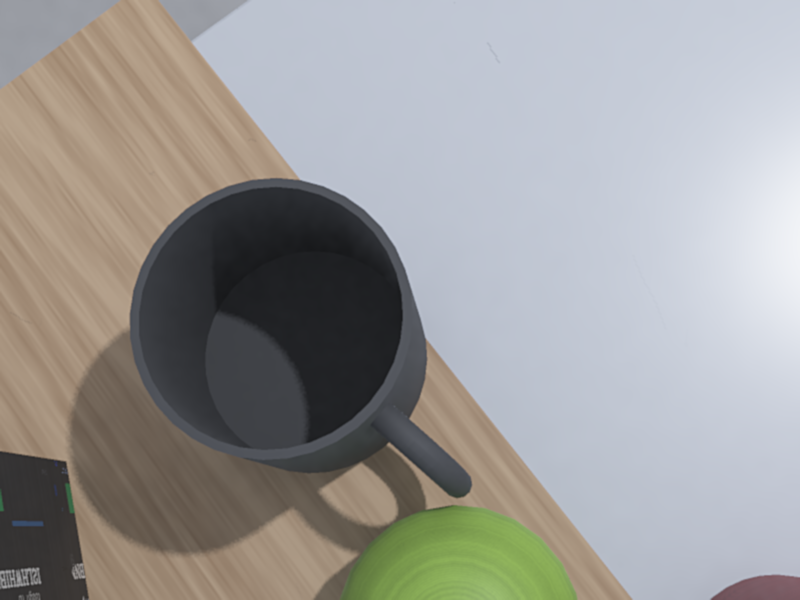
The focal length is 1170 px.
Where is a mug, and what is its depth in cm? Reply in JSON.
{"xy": [285, 332], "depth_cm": 45.8}
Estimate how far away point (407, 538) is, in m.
0.383
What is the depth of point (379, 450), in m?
0.451
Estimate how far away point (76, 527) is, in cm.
45.2
